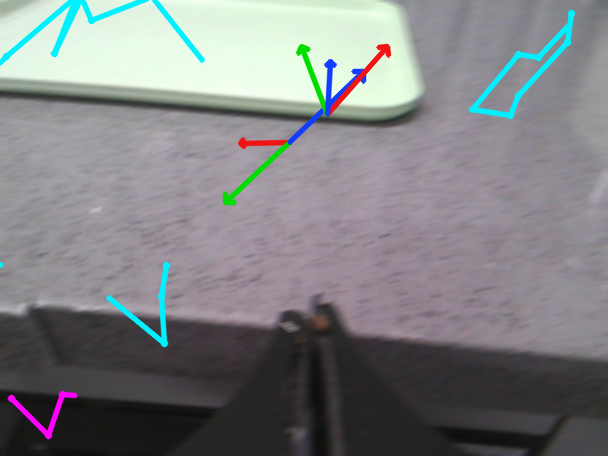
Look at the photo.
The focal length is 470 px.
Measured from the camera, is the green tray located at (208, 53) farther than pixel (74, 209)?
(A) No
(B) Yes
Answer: B
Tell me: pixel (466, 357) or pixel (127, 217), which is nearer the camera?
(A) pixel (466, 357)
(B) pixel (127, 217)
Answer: A
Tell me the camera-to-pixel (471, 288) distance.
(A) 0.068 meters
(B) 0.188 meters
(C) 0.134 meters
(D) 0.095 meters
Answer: B
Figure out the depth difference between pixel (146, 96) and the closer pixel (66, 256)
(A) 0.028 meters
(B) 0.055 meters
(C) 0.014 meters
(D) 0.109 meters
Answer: D
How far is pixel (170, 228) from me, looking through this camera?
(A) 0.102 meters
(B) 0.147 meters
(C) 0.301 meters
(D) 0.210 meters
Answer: D
